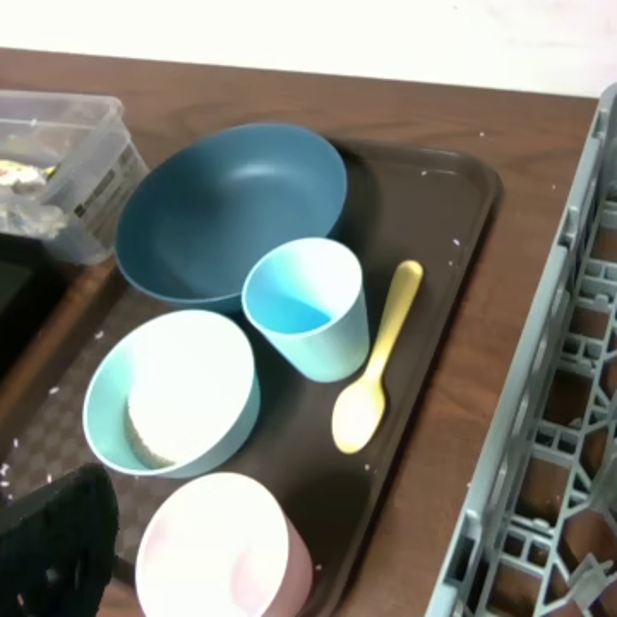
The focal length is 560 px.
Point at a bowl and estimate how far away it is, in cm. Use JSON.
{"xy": [244, 194], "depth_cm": 52.8}
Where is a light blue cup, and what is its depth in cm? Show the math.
Position in the image: (302, 288)
Opposite edges: (267, 253), (366, 353)
Size in the image = sqrt((366 - 267)^2 + (353 - 253)^2) = 141 px
Real size ≈ 9.6 cm
Distance = focal length * real size / size in the image = 560 * 9.6 / 141 = 38.1 cm
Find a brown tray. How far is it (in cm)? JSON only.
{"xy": [424, 191], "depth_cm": 49.7}
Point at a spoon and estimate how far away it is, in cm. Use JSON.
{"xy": [359, 405], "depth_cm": 38.1}
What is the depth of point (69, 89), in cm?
72.6
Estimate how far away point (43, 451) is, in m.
0.41
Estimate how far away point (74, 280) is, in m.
0.51
